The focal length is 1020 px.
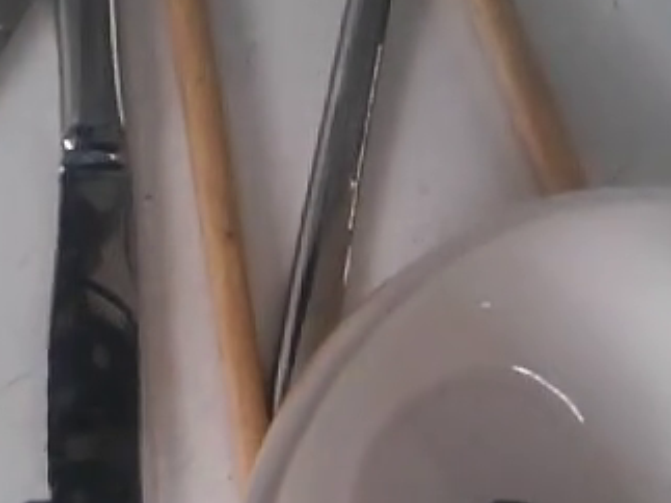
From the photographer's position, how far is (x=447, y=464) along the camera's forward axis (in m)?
0.17

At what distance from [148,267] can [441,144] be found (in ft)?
0.18

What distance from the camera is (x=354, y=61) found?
17.5 cm

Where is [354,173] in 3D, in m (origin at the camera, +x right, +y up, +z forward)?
(0.003, 0.013, 0.176)

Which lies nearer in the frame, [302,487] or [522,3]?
[302,487]

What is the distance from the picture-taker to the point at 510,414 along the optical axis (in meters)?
0.18

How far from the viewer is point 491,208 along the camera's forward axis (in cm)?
18.4

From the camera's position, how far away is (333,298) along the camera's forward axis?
0.17 metres

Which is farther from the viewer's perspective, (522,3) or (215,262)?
(522,3)

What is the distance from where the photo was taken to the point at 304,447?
0.15 m

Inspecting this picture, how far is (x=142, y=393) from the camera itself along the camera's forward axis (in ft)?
0.54

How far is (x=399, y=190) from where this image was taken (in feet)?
0.59

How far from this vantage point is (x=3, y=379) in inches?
6.26

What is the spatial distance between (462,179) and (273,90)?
37 mm

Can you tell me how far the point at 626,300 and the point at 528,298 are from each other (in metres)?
0.01

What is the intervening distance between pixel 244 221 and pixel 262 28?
33mm

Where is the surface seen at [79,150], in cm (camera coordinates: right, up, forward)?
(-4.1, 1.6, 16.2)

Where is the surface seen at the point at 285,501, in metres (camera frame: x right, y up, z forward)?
(-0.007, -0.037, 0.148)

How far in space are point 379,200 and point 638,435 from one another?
0.06 meters
